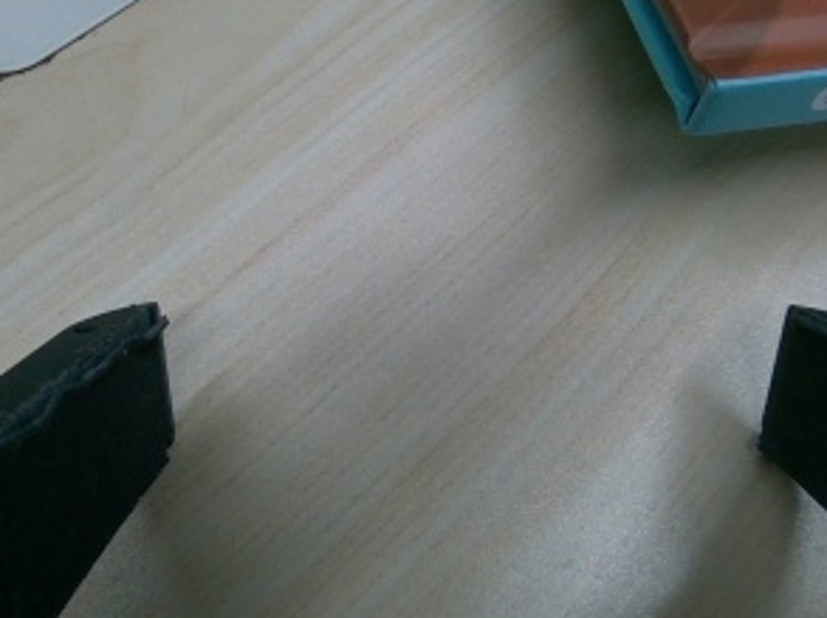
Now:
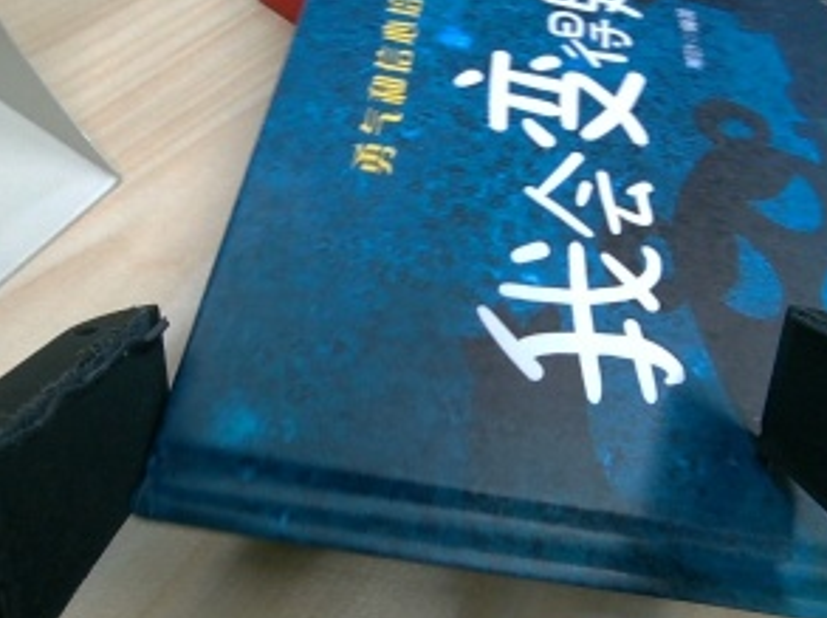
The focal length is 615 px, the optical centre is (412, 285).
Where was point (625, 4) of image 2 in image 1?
out of view
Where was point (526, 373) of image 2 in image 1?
out of view
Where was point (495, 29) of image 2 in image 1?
out of view
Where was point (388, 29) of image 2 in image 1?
out of view
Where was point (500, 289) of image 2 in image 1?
out of view
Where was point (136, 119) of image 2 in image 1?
out of view
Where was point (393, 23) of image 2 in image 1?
out of view
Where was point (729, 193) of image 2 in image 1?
out of view
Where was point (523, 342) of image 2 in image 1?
out of view
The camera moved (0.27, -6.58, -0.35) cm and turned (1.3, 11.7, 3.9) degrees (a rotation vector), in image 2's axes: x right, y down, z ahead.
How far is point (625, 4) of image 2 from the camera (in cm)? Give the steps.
Match in image 1: out of view, so can't triangulate
Depth by eye ≈ 14.9 cm
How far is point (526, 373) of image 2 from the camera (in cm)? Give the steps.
Match in image 1: out of view, so can't triangulate
Depth by eye ≈ 8.8 cm
